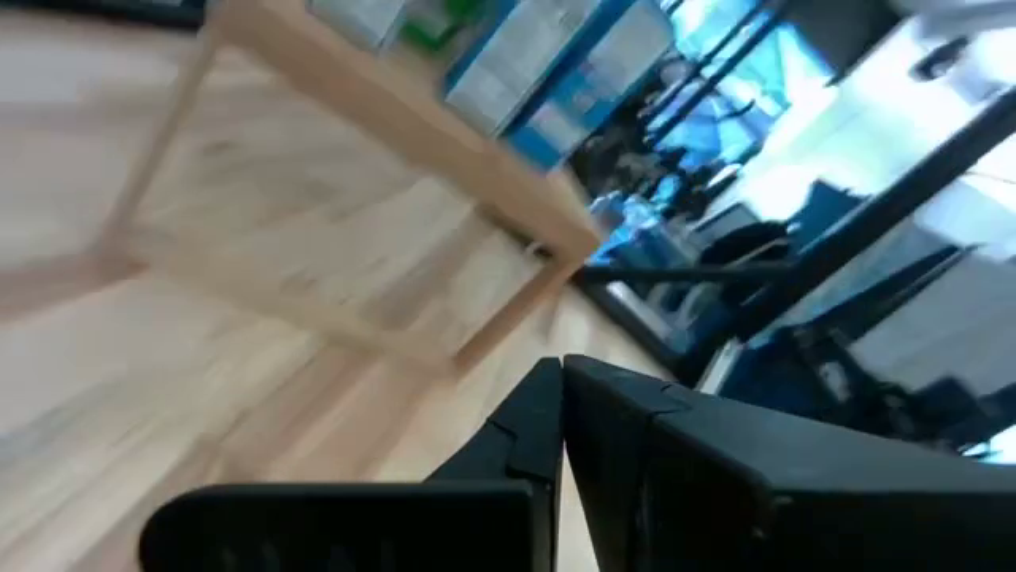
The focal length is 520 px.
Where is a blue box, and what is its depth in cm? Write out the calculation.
Location: (608, 65)
Opposite edges: (566, 60), (618, 104)
Apparent size = √((618 - 566)² + (104 - 60)²) = 68 px
Actual size ≈ 4.4 cm
Distance from the camera = focal length × actual size / apparent size = 520 × 4.4 / 68 = 33.6 cm
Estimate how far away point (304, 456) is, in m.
0.280
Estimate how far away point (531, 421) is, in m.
0.072
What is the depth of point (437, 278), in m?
0.527
